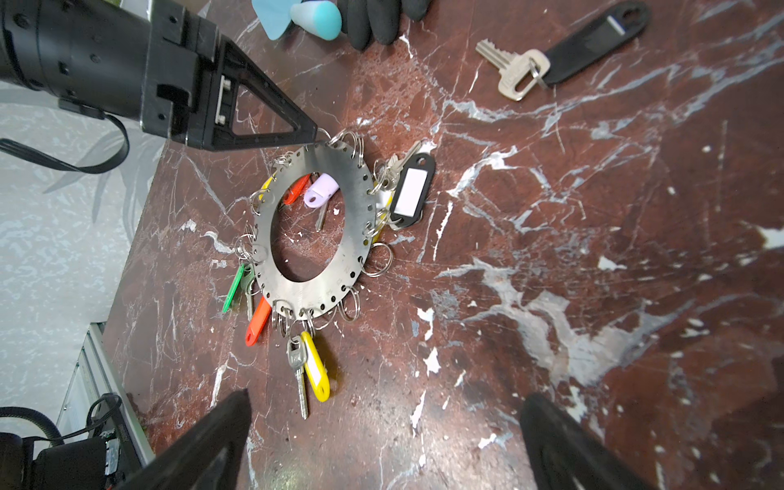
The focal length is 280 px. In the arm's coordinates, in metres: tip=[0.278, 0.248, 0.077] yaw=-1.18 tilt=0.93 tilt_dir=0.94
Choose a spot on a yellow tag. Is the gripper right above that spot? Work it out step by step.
Yellow tag: at (314, 368)
Spot straight below the gripper: (450, 378)
Offset right in the picture: about -0.093 m
Offset up in the picture: about 0.000 m
Picture right, in the arm's axes = (cos(yaw), sin(yaw)) = (cos(-1.18), sin(-1.18)) = (0.381, -0.925)
Picture up, in the arm's axes = (-sin(yaw), cos(yaw)) = (0.925, 0.381)
Move = offset right * picture right + offset up * picture up = -0.093 * (0.381, -0.925) + 0.000 * (0.925, 0.381) = (-0.035, 0.086) m
Goal = tip + move = (0.278, 0.248) + (-0.035, 0.086) = (0.243, 0.334) m
Distance to move = sqrt((-0.035)^2 + 0.086^2) = 0.093 m
Lined up (within 0.02 m)? 0.093 >= 0.02, so no
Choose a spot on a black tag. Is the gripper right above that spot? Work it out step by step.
Black tag: at (417, 172)
Spot straight below the gripper: (450, 378)
Offset right in the picture: about -0.011 m
Offset up in the picture: about 0.117 m
Picture right, in the arm's axes = (cos(yaw), sin(yaw)) = (cos(-1.18), sin(-1.18)) = (0.381, -0.925)
Picture up, in the arm's axes = (-sin(yaw), cos(yaw)) = (0.925, 0.381)
Move = offset right * picture right + offset up * picture up = -0.011 * (0.381, -0.925) + 0.117 * (0.925, 0.381) = (0.104, 0.055) m
Goal = tip + move = (0.278, 0.248) + (0.104, 0.055) = (0.382, 0.303) m
Distance to move = sqrt(0.104^2 + 0.055^2) = 0.118 m
Lined up (within 0.02 m)? 0.118 >= 0.02, so no
